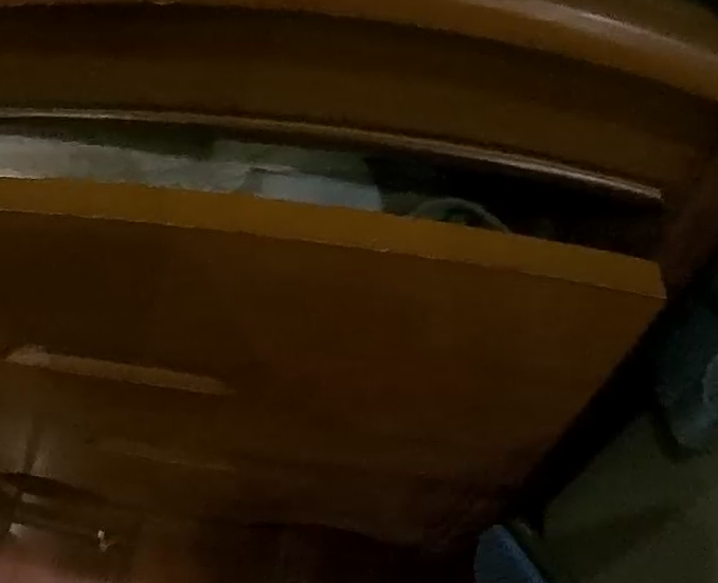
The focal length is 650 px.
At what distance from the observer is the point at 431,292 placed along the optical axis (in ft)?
0.69

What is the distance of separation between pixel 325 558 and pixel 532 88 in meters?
0.45

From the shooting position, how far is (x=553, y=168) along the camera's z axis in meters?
0.21

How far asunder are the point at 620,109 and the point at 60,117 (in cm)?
17.9

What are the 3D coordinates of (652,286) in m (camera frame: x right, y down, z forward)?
(0.098, -0.003, 0.202)

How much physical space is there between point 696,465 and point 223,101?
252 millimetres

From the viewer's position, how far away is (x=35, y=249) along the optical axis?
0.20 m

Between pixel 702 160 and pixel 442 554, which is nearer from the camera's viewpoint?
pixel 702 160

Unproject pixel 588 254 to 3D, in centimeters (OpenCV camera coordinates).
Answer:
(7.5, -1.3, 20.4)

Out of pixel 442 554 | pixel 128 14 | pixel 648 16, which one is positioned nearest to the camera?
pixel 648 16

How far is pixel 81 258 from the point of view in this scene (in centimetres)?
20.5

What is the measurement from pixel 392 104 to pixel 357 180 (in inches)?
4.37

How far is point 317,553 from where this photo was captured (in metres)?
0.52

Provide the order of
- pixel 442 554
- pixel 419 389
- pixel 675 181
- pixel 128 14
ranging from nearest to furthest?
pixel 128 14 → pixel 675 181 → pixel 419 389 → pixel 442 554

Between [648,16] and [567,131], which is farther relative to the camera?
[567,131]

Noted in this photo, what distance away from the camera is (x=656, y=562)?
28.1cm

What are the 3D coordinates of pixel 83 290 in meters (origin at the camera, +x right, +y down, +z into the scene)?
(-0.098, -0.001, 0.219)

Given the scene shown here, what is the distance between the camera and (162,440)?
1.087 ft

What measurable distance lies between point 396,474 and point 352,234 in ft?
0.61

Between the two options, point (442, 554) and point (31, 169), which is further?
point (442, 554)

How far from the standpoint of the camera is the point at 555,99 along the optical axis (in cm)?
18.3

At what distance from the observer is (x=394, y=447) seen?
1.002 feet

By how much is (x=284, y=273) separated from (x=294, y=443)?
0.440 ft
